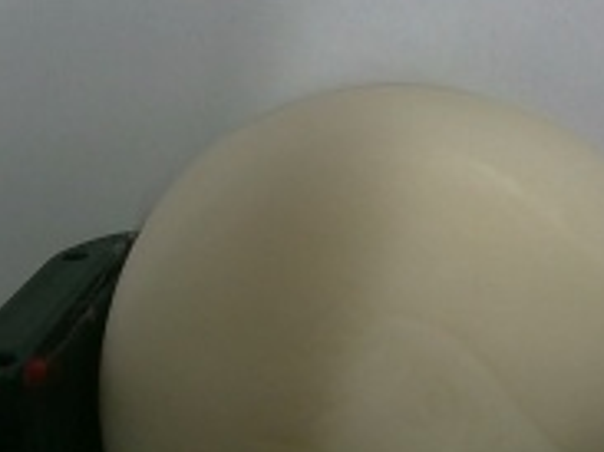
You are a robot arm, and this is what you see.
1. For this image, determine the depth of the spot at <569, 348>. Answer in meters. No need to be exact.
0.07
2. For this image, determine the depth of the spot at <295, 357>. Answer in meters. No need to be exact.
0.07
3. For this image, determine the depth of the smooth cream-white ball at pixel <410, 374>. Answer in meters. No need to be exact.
0.07
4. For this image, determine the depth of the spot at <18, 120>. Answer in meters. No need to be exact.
0.10
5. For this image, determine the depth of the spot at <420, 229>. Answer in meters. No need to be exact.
0.07
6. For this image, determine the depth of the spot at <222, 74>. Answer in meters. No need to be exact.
0.10
